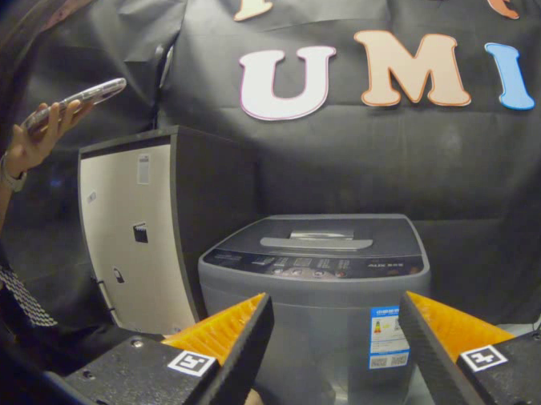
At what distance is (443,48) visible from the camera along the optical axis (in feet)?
1.716

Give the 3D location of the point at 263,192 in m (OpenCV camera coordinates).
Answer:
(-0.021, -0.031, 0.721)

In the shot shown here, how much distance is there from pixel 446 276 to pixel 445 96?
0.595m

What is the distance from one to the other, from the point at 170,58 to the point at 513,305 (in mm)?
1562

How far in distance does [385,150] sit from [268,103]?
35.8 cm

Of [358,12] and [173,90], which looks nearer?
[358,12]

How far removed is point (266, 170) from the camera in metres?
0.713

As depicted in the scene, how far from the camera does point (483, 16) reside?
446mm

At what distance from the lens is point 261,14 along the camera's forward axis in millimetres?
690

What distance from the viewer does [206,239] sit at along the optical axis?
1.511ft

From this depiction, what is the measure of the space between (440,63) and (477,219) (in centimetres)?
53.9

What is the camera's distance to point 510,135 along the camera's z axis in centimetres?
49.1

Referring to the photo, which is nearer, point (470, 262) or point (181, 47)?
point (470, 262)

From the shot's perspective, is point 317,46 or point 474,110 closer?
point 474,110

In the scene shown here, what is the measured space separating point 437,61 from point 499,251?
68.7cm

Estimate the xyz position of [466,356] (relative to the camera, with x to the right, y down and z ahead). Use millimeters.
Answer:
(61, 64, 56)

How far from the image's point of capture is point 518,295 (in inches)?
20.56

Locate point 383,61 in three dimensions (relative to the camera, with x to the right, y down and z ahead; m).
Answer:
(0.291, -0.462, 0.588)

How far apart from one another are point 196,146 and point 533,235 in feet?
3.111

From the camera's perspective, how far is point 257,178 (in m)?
0.719

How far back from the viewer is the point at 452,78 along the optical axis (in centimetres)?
53.1
